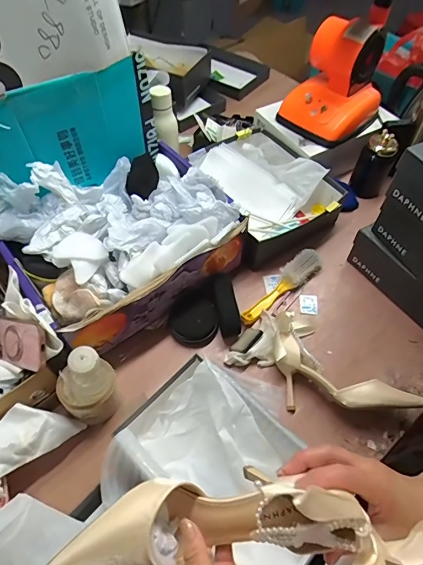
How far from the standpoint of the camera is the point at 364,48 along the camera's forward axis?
2.504ft

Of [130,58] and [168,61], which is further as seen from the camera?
[168,61]

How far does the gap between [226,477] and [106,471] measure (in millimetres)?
175

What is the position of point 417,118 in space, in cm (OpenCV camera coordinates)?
(49.3, -39.4, 91.0)

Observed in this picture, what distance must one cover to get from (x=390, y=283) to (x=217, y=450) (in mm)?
473

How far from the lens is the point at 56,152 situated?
26.78 inches

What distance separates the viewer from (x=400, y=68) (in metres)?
1.06

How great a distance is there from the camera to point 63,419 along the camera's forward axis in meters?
0.60

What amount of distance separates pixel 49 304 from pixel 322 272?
0.55m

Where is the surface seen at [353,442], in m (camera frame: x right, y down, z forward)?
(0.235, 0.265, 0.628)

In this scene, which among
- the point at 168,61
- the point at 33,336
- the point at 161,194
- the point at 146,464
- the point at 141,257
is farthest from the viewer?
the point at 168,61

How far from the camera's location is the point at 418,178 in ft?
2.00

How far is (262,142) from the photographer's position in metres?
0.96

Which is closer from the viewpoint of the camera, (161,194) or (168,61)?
(161,194)

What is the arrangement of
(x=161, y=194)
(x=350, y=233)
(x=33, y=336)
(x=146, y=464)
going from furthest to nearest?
(x=350, y=233) → (x=161, y=194) → (x=33, y=336) → (x=146, y=464)

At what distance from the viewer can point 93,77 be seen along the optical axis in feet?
2.06

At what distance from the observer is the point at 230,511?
1.165ft

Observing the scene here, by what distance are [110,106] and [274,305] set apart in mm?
489

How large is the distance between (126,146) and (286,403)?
0.58 m

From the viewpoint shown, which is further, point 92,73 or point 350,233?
point 350,233

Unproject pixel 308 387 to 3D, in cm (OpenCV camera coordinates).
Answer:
(17.3, 18.6, 67.3)

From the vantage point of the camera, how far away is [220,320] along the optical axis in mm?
732

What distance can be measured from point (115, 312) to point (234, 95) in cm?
91.7
